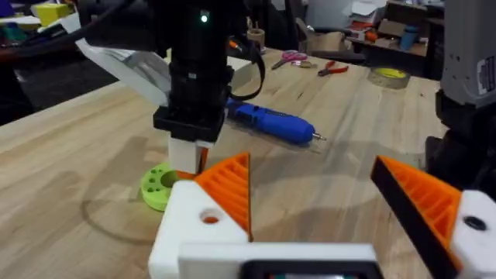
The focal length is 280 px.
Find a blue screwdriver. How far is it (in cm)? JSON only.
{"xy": [271, 122], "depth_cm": 50.9}
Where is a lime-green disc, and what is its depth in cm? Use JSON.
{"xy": [158, 187], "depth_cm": 37.5}
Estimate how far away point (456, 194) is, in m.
0.160
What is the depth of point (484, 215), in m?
0.160
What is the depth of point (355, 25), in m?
2.274
